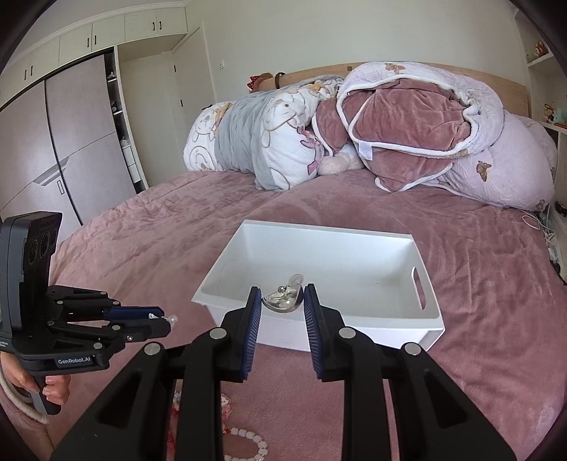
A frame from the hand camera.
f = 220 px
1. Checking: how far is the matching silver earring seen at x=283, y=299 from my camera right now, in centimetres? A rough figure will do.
12 centimeters
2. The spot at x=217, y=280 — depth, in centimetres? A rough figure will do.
28 centimeters
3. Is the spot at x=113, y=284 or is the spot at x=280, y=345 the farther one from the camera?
the spot at x=113, y=284
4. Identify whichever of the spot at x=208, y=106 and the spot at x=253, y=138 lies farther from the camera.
the spot at x=208, y=106
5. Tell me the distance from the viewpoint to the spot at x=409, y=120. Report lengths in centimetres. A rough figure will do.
49 centimeters
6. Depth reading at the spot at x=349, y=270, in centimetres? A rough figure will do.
37 centimeters
